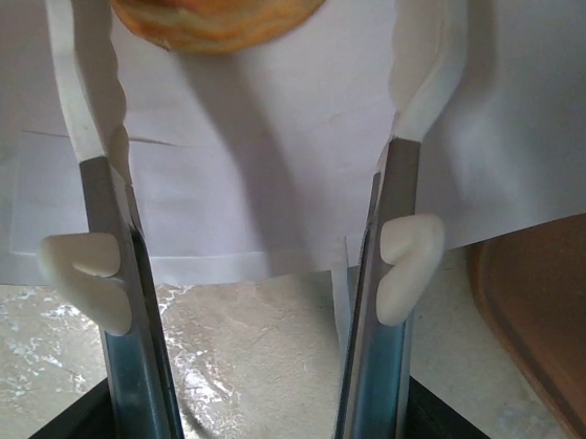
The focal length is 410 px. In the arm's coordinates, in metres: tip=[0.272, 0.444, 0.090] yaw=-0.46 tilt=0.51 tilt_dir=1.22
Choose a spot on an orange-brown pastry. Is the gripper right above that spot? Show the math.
Orange-brown pastry: at (210, 26)
Where the gripper would land: (270, 331)
Gap right in the image: about -0.021 m
Gap up in the image: about 0.120 m
Image right, in the arm's axes = (cos(yaw), sin(yaw)) = (cos(-0.46), sin(-0.46)) = (0.896, -0.444)
Image up, in the arm's axes = (-sin(yaw), cos(yaw)) = (0.444, 0.896)
Move = gap right * image right + gap up * image up = -0.021 * (0.896, -0.444) + 0.120 * (0.444, 0.896) = (0.034, 0.117) m
Target = tip + move = (0.272, 0.444) + (0.034, 0.117) = (0.306, 0.561) m
Distance to move = sqrt(0.034^2 + 0.117^2) = 0.122 m
Lined up (within 0.02 m)? 0.122 >= 0.02, so no
